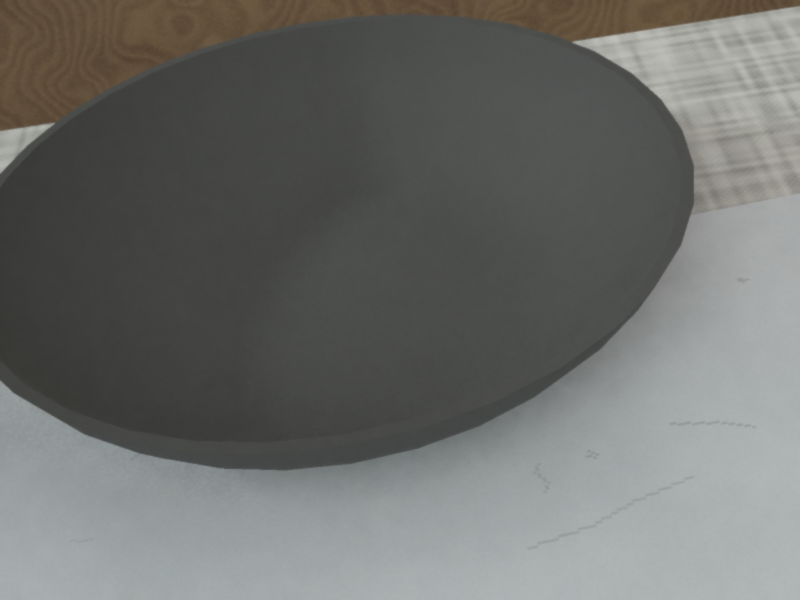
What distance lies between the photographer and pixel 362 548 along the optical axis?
284mm

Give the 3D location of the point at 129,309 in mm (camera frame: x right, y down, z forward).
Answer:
(-68, 2, 346)

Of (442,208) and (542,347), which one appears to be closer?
(542,347)

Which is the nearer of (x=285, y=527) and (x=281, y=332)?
(x=285, y=527)

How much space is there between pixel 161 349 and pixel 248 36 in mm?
103

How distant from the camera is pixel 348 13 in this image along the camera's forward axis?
2.429ft

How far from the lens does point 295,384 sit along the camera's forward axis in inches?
12.60

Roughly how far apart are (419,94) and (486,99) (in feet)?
0.066

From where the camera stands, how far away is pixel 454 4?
29.22 inches

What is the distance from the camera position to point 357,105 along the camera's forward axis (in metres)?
0.389

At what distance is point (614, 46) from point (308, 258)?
135mm

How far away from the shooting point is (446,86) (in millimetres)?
383

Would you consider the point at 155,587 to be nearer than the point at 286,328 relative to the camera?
Yes

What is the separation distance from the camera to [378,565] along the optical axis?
0.280 metres

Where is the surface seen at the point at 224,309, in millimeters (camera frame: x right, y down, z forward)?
(-44, 2, 346)

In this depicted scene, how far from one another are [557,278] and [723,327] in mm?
41

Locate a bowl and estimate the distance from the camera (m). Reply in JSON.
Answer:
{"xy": [334, 239], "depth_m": 0.363}

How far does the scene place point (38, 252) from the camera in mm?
344
